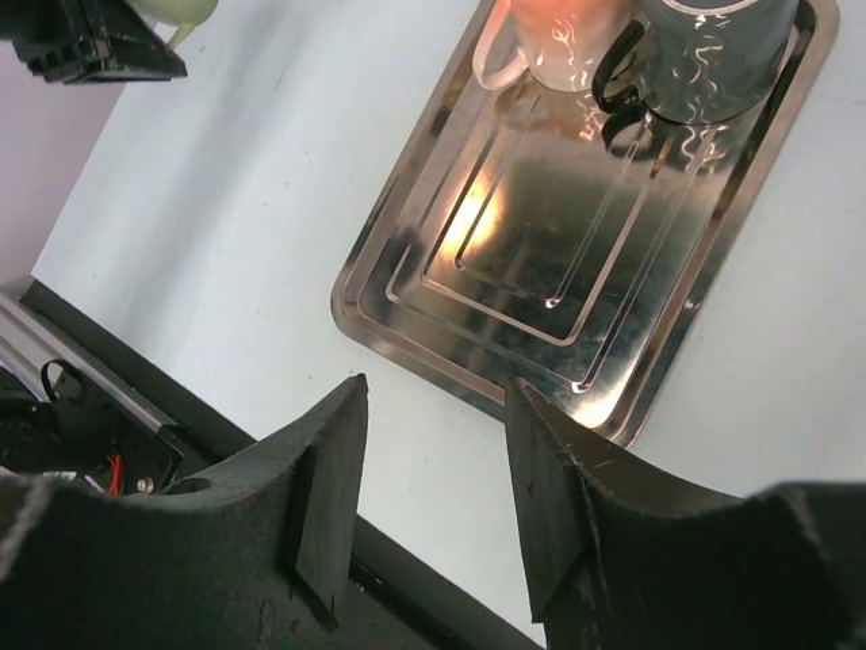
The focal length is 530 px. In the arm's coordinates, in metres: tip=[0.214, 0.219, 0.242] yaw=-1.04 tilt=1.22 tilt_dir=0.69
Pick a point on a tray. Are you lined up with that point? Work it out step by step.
Tray: at (545, 243)
Spot straight below the gripper: (578, 444)
Gap right in the picture ≈ -0.010 m
Gap up in the picture ≈ 0.143 m
Picture right, in the arm's axes = (cos(yaw), sin(yaw)) = (cos(-1.04), sin(-1.04)) = (0.506, -0.862)
Picture up, in the arm's axes = (-sin(yaw), cos(yaw)) = (0.862, 0.506)
Move = gap right × picture right + gap up × picture up = -0.010 × (0.506, -0.862) + 0.143 × (0.862, 0.506) = (0.118, 0.081) m
Target = tip + move = (0.214, 0.219) + (0.118, 0.081) = (0.332, 0.300) m
Length of the move = √(0.118² + 0.081²) = 0.143 m
Lined up (within 0.02 m)? 0.143 ≥ 0.02, so no
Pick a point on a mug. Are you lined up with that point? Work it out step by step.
Mug: at (711, 54)
Spot straight below the gripper: (578, 444)
Gap right in the picture ≈ 0.106 m
Gap up in the picture ≈ 0.208 m
Picture right, in the arm's axes = (cos(yaw), sin(yaw)) = (cos(-1.04), sin(-1.04)) = (0.506, -0.862)
Picture up, in the arm's axes = (-sin(yaw), cos(yaw)) = (0.862, 0.506)
Move = gap right × picture right + gap up × picture up = 0.106 × (0.506, -0.862) + 0.208 × (0.862, 0.506) = (0.233, 0.014) m
Target = tip + move = (0.214, 0.219) + (0.233, 0.014) = (0.447, 0.233) m
Length of the move = √(0.233² + 0.014²) = 0.233 m
Lined up (within 0.02 m)? 0.233 ≥ 0.02, so no
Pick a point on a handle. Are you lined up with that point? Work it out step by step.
Handle: at (497, 80)
Spot straight below the gripper: (578, 444)
Gap right in the picture ≈ -0.034 m
Gap up in the picture ≈ 0.275 m
Picture right, in the arm's axes = (cos(yaw), sin(yaw)) = (cos(-1.04), sin(-1.04)) = (0.506, -0.862)
Picture up, in the arm's axes = (-sin(yaw), cos(yaw)) = (0.862, 0.506)
Move = gap right × picture right + gap up × picture up = -0.034 × (0.506, -0.862) + 0.275 × (0.862, 0.506) = (0.220, 0.168) m
Target = tip + move = (0.214, 0.219) + (0.220, 0.168) = (0.434, 0.387) m
Length of the move = √(0.220² + 0.168²) = 0.277 m
Lined up (within 0.02 m)? 0.277 ≥ 0.02, so no
